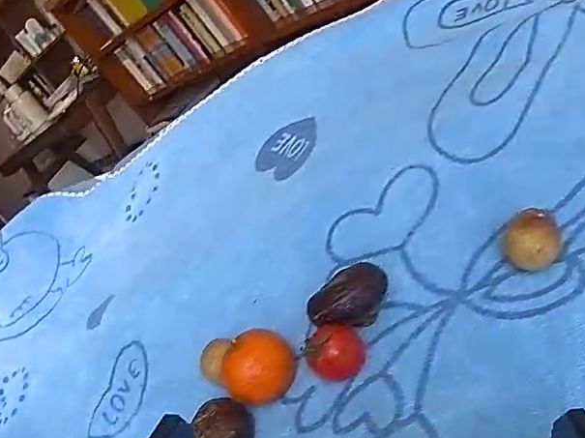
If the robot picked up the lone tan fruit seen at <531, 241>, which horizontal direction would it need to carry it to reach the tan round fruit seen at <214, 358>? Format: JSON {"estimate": "left"}
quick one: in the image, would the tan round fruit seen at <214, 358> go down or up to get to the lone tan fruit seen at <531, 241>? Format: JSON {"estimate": "up"}
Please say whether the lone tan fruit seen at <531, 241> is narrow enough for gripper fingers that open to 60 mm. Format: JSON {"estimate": true}
